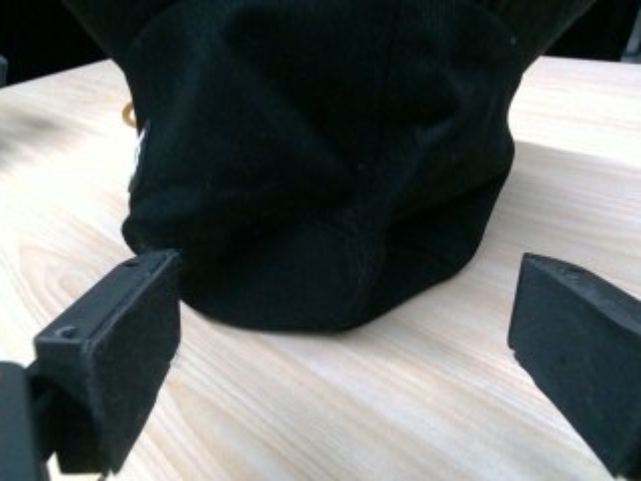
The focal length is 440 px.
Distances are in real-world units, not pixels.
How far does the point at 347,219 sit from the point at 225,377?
0.258 feet

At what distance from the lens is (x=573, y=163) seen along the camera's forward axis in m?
0.296

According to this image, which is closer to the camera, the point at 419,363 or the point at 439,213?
the point at 419,363

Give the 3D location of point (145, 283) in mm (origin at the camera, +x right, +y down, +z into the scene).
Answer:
(-32, 8, 78)

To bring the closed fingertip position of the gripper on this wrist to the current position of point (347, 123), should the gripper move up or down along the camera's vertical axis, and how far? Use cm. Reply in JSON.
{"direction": "up", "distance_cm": 4.6}

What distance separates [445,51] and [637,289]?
143 mm

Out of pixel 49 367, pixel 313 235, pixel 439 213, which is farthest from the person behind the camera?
pixel 439 213

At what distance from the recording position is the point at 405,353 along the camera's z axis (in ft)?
0.574

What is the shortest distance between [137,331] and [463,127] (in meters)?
0.123

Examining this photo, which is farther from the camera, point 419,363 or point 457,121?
point 419,363

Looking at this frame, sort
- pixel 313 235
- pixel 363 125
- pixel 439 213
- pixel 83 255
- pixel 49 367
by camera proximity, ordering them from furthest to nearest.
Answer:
pixel 83 255 > pixel 439 213 > pixel 313 235 > pixel 363 125 > pixel 49 367

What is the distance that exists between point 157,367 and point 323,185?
9.1cm

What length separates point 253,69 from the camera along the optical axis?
139 mm

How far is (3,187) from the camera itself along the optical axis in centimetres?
32.5

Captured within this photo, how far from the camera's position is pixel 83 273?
9.07 inches

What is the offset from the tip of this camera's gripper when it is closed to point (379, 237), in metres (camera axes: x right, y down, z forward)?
(0.018, -0.008, 0.049)

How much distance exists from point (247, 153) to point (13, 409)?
0.112m

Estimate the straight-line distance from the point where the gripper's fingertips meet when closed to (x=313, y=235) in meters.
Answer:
0.058

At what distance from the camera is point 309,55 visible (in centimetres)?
13.5

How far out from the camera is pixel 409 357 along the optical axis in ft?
0.568

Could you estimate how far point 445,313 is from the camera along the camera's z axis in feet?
0.626

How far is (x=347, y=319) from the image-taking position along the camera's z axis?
0.179 m

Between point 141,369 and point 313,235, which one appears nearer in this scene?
point 141,369

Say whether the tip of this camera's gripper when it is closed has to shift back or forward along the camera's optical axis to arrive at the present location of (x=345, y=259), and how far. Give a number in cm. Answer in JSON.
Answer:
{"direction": "forward", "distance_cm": 5.5}

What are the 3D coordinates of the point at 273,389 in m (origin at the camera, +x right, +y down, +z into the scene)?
(-0.018, 0.057, 0.165)

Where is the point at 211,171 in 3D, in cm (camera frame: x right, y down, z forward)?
(-4.0, -2.5, 15.6)

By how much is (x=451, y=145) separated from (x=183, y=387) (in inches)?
5.31
